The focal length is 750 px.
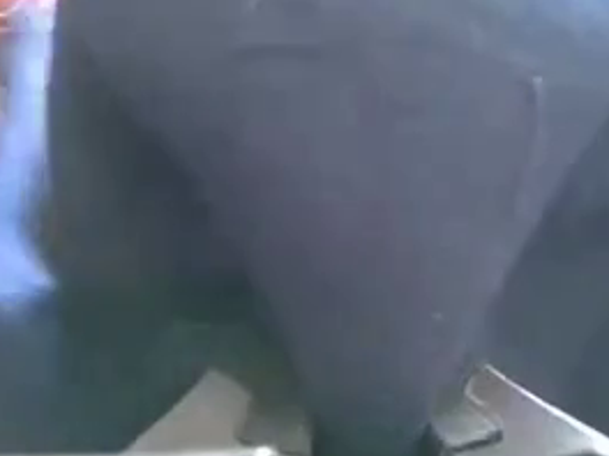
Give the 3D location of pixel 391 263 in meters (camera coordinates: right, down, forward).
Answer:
(0.009, 0.004, 0.081)

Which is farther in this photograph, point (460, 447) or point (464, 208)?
point (464, 208)

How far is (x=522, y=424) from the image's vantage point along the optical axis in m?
0.065

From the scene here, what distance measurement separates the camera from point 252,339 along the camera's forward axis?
8.3 centimetres

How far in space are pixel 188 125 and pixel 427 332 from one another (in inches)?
1.39

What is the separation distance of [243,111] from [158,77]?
0.039 feet

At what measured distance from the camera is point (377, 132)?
3.21 inches

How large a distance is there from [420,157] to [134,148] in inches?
1.41

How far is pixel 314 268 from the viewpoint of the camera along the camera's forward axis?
0.083 m

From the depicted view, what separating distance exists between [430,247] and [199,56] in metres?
0.033

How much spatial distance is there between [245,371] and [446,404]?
19mm

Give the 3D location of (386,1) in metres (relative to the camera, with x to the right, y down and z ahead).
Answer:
(0.009, -0.025, 0.081)

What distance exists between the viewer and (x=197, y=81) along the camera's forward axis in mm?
84

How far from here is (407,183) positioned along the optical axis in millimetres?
82

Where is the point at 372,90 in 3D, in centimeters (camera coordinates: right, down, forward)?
(0.7, -1.5, 8.1)

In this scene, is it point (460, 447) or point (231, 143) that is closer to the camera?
point (460, 447)

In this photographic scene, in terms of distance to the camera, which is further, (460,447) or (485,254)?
(485,254)

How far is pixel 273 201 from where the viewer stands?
8.4 cm

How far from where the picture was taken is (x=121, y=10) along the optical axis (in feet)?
0.289

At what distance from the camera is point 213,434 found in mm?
62
